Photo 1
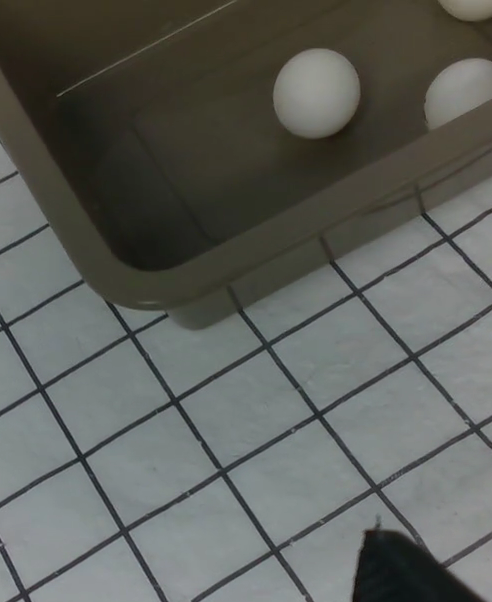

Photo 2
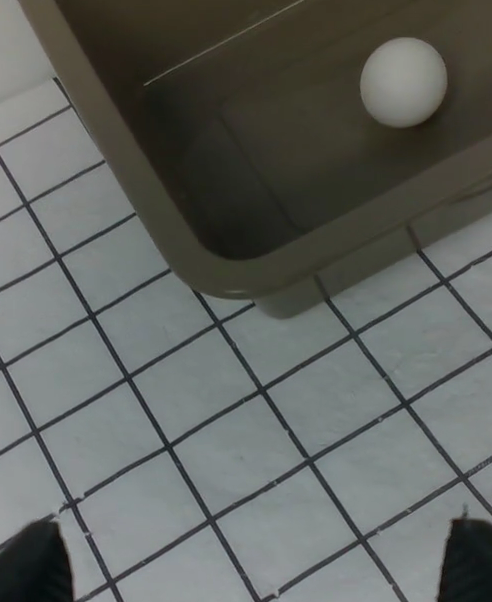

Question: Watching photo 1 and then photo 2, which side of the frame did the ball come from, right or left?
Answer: left

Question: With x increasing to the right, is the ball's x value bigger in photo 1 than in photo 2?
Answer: no

